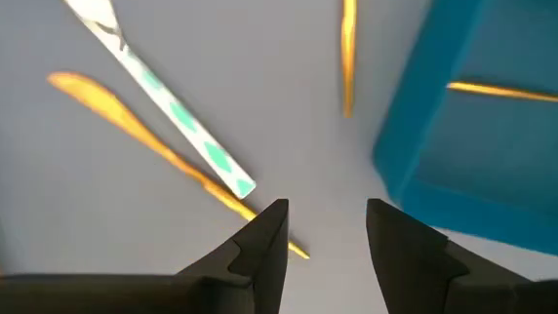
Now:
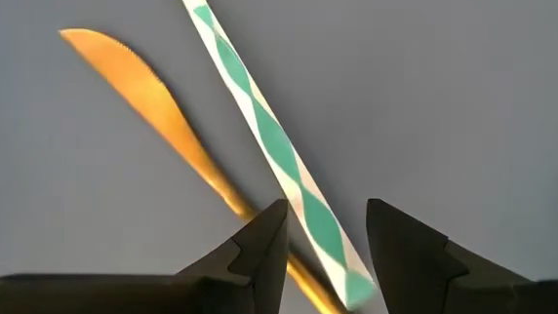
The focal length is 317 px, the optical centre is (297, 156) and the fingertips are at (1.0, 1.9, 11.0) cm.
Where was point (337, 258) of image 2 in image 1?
[226, 170]
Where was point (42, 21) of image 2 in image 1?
[30, 70]
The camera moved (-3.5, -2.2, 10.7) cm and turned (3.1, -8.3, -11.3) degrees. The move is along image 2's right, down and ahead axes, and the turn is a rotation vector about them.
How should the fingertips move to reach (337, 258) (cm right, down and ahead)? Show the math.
Same point in image 1: (226, 170)
Lens distortion: small
Corrected for the turn = (226, 170) rotated by (-3.1, 8.3, 11.3) degrees = (270, 177)
Shift in y = 177 - 258 = -81 px
Pixels from centre = 177 - 156 = 21 px
Depth = (focal length * move down - pixels from centre * move ahead) / shift = (317 * (-2.2) - 21 * 10.7) / (-81) = (-697.4 - 224.7) / (-81) = -922.1 / (-81) = 11.4 cm
Right of the camera = (x - centre x) * depth / focal length = (337 - 297) * 11.4 / 317 = 1.4 cm
Down from the camera = (y - centre y) * depth / focal length = (258 - 156) * 11.4 / 317 = 3.7 cm
From the fingertips = (right, down, depth) - fingertips = (1.4, 3.7, 11.4) - (1.0, 1.9, 11.0) = (0.4, 1.8, 0.4) cm
Between the fingers? no
